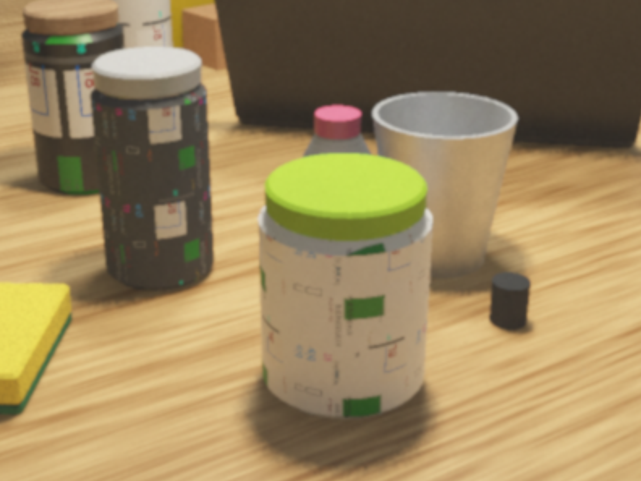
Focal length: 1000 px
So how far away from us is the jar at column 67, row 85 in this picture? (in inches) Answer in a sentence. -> The distance from the camera to the jar at column 67, row 85 is 28.8 inches.
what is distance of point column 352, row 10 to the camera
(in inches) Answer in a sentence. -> The depth at point column 352, row 10 is 31.8 inches.
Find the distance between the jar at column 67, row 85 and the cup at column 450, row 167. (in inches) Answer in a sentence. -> The actual distance between the jar at column 67, row 85 and the cup at column 450, row 167 is close to 11.9 inches.
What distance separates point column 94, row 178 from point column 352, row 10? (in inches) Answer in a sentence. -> Point column 94, row 178 and point column 352, row 10 sit about 9.8 inches from each other.
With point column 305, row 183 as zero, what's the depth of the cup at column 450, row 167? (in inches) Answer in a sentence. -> Relative to point column 305, row 183, the cup at column 450, row 167 is further back by 4.5 inches.
